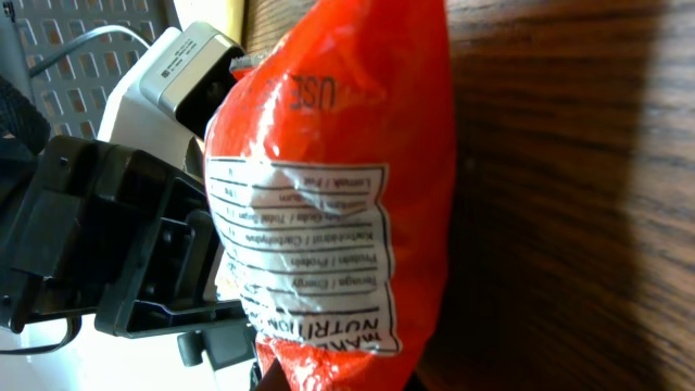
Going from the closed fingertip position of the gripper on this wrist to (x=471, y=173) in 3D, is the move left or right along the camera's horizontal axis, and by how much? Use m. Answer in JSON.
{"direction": "right", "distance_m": 0.025}

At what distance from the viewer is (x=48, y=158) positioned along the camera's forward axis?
0.372 ft

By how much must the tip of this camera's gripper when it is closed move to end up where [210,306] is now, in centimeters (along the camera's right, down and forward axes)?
(-5.0, 0.8, 3.8)

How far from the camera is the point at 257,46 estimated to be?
17.9 cm

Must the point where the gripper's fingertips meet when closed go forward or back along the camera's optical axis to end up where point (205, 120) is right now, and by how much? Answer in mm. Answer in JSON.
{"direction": "forward", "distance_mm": 62}

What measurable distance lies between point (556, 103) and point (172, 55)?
0.497 feet

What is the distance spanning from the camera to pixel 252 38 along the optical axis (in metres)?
0.184

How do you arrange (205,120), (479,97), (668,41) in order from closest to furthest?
(668,41), (479,97), (205,120)

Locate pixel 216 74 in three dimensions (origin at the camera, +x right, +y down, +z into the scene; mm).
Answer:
(-54, -51, 150)

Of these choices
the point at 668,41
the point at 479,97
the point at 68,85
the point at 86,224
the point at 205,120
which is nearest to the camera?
the point at 668,41

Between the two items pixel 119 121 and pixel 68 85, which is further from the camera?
pixel 68 85

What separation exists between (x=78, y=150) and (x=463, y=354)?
12.9cm

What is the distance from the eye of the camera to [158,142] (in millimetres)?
162

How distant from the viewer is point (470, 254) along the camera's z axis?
7.2 cm

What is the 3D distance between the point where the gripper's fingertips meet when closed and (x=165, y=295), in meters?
0.079

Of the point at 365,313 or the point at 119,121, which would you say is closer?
the point at 365,313

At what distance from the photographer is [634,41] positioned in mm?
40

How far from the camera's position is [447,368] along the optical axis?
3.52 inches

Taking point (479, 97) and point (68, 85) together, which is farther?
point (68, 85)

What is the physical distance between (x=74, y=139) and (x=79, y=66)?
1.230 ft

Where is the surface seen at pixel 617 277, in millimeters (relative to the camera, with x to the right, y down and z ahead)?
(37, 11, 47)

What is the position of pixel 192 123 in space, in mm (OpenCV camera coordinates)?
(-66, -31, 154)

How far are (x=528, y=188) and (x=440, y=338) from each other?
0.162ft

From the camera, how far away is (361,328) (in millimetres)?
54

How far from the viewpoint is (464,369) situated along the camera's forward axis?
83 millimetres

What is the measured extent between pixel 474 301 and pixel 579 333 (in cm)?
2.2

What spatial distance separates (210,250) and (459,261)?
103 mm
